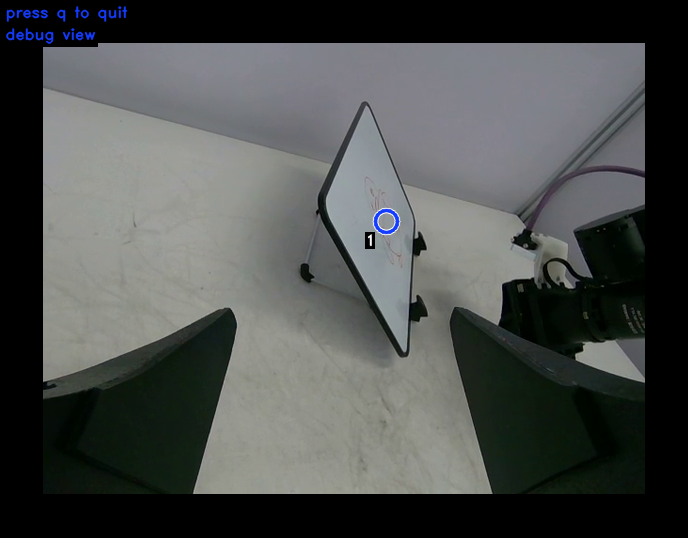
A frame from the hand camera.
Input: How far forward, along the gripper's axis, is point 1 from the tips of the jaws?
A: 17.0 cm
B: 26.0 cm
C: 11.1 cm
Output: B
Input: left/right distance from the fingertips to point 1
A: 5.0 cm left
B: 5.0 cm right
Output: B
